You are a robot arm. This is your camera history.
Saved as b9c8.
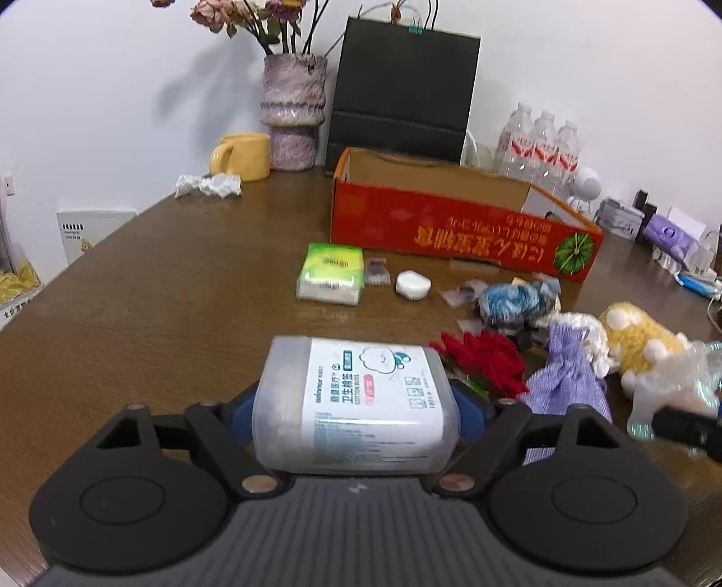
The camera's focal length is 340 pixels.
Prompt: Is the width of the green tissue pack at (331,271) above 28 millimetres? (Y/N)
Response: Y

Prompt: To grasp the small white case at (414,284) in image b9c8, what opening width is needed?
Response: 29 millimetres

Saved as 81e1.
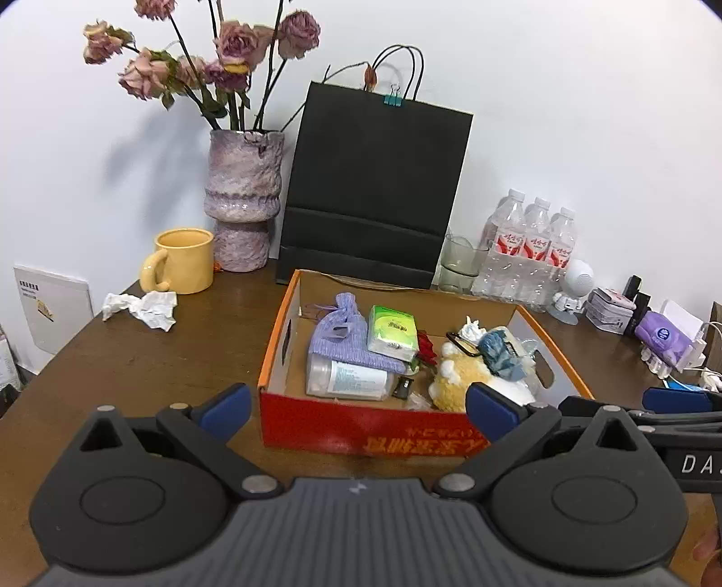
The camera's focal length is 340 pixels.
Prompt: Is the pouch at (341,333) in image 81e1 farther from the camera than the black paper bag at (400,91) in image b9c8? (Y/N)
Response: N

